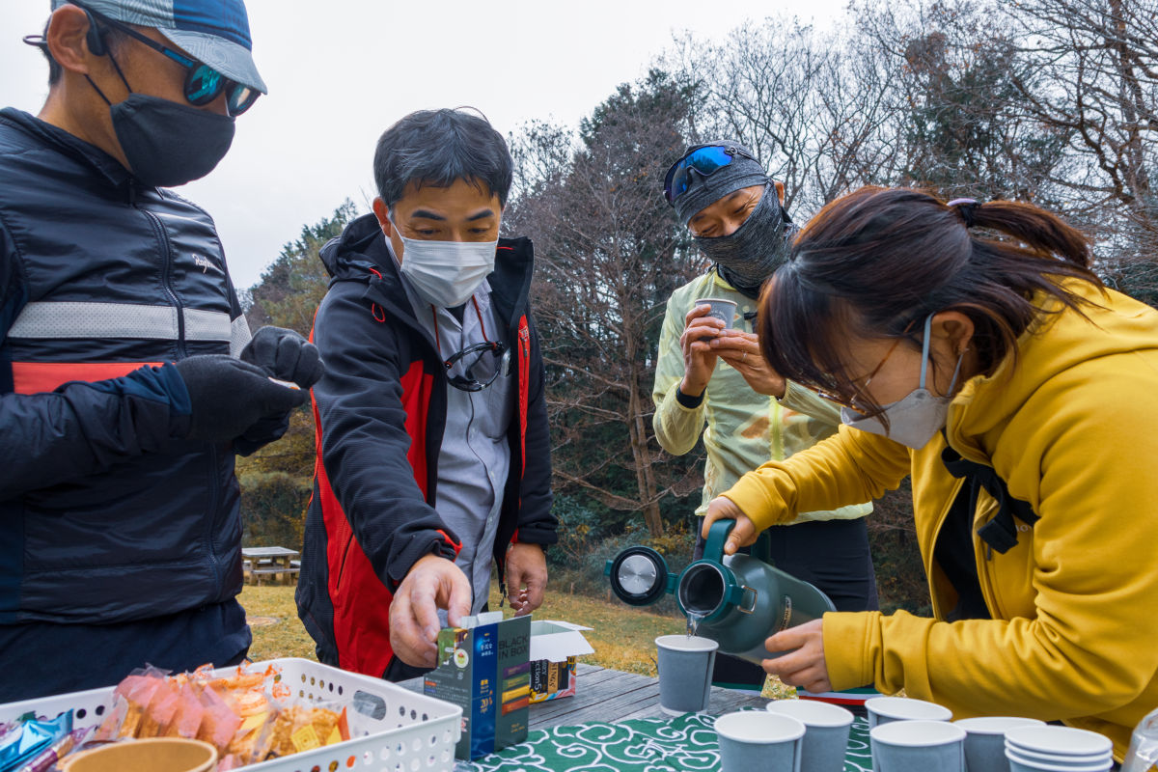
Give the depth of the black face mask at [168, 138] relative to the camera. (in cm) Digits only.
108.7
If I'm looking through this camera, how far away is the white face mask at [909, 408]? (in cm) Digits only.
98.0
What's the real length of the blue mirrored sunglasses at [198, 75], longest dimension? (in cm) Digits only.
19.1
